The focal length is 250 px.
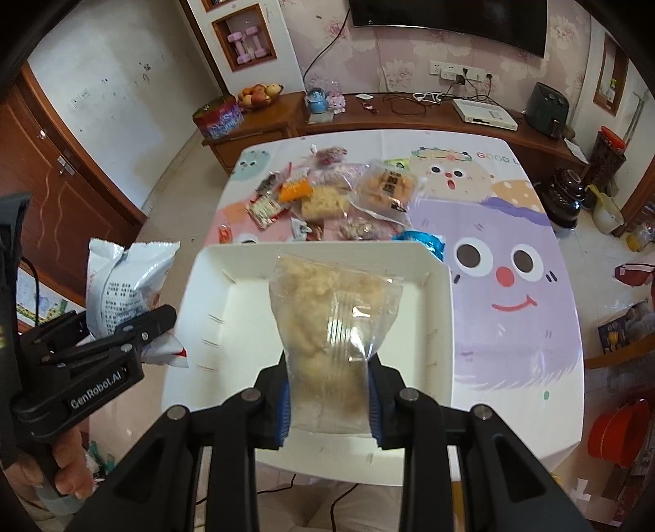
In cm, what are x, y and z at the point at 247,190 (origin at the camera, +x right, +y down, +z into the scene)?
(-17.1, -19.3, 48.1)

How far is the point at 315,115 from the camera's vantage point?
112.7 centimetres

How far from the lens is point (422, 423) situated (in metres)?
0.062

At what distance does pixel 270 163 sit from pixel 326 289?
500 mm

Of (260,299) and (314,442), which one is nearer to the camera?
(314,442)

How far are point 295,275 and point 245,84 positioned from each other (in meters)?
1.572

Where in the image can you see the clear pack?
(332, 327)

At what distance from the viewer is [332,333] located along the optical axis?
0.099 metres

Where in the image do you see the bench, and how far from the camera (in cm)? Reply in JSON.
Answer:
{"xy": [512, 327], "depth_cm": 26.9}

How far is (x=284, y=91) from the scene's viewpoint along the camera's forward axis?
44.05 inches

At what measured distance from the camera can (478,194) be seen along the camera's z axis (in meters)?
0.371

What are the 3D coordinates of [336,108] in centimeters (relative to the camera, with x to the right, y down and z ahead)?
(4.3, -91.4, 109.2)

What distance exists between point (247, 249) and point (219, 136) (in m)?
1.061

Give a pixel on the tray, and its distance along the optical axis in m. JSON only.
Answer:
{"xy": [442, 327], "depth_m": 0.235}

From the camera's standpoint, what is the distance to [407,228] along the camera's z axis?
34.7 centimetres

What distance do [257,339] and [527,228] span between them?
47.4 centimetres

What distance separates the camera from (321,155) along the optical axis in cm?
44.1

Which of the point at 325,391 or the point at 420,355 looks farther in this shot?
the point at 420,355

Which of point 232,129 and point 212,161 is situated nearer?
point 232,129

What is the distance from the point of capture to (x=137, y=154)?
1453 millimetres
